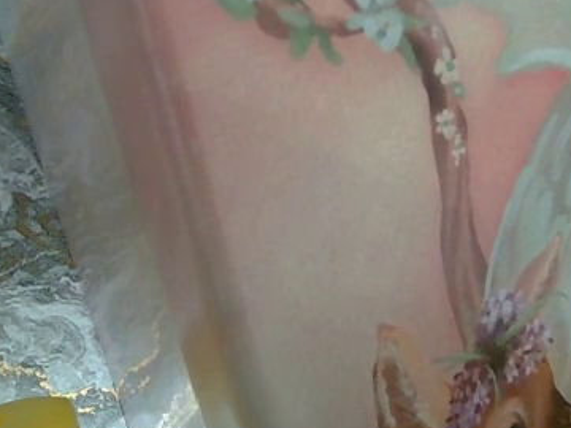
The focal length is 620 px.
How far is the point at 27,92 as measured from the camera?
117 millimetres

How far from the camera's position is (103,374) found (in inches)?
5.23

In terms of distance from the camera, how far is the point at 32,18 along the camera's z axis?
112 millimetres

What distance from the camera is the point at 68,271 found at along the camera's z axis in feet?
0.415

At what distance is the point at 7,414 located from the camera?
0.089 meters

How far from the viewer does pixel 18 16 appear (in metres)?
0.113

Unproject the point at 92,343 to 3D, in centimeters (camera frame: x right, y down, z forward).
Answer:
(-3.9, 2.6, 13.1)

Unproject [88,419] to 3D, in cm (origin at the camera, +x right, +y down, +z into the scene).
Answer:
(-4.1, 4.2, 13.3)

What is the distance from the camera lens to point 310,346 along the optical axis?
0.248 feet

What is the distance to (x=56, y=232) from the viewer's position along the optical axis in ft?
0.408

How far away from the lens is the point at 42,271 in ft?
0.407

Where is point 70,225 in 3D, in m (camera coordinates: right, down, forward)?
(-0.041, 0.002, 0.124)
